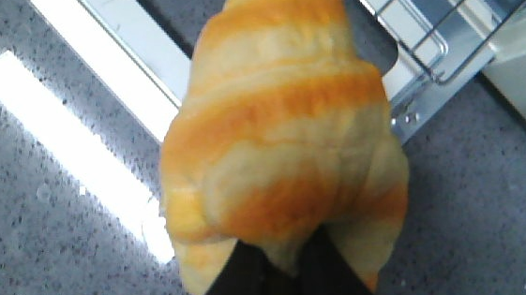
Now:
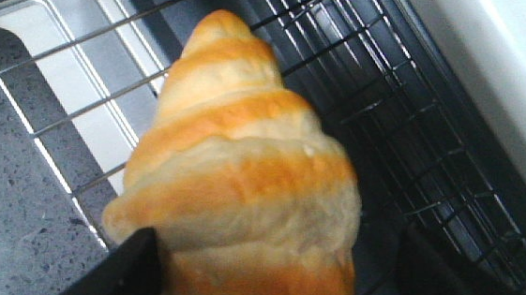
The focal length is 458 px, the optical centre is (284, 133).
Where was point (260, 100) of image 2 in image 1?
moved
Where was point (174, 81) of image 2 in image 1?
moved
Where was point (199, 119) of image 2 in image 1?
moved
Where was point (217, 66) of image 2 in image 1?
moved
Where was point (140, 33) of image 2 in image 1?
out of view
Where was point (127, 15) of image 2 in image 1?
out of view
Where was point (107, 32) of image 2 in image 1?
out of view
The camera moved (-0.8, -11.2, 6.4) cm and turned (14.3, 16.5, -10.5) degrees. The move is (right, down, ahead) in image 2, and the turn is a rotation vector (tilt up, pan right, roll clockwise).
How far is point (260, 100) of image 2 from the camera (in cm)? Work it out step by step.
In image 1: it moved, so can't triangulate
Depth by eye ≈ 14.1 cm
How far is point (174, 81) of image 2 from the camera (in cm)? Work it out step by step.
In image 1: it moved, so can't triangulate
Depth by eye ≈ 15.3 cm
